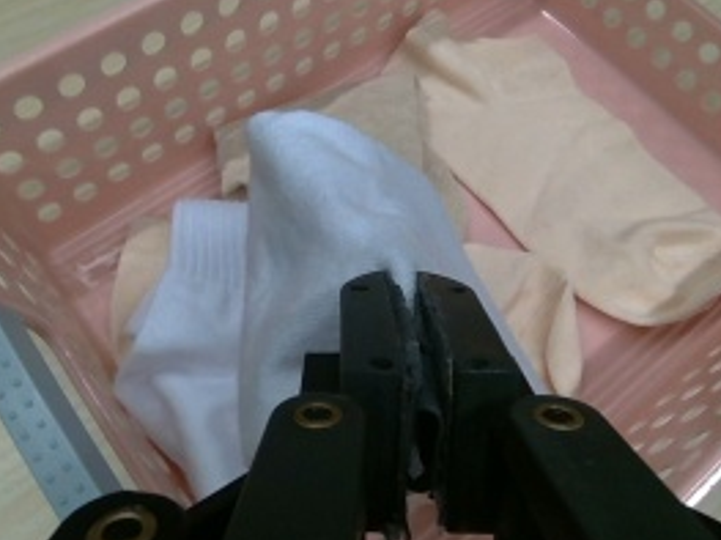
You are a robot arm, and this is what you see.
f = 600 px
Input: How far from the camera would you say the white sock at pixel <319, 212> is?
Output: About 14.0cm from the camera.
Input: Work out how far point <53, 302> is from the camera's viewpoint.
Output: Somewhere near 20.3cm.
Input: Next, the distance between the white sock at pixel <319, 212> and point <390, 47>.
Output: That's roughly 17.6cm.
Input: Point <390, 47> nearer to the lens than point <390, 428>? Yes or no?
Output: no
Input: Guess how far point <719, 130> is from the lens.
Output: Maybe 26.9cm.
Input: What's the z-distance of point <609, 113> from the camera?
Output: Depth: 28.0cm.
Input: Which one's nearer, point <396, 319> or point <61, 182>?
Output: It looks like point <396, 319> is nearer.
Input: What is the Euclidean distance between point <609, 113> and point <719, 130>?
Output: About 4.7cm.
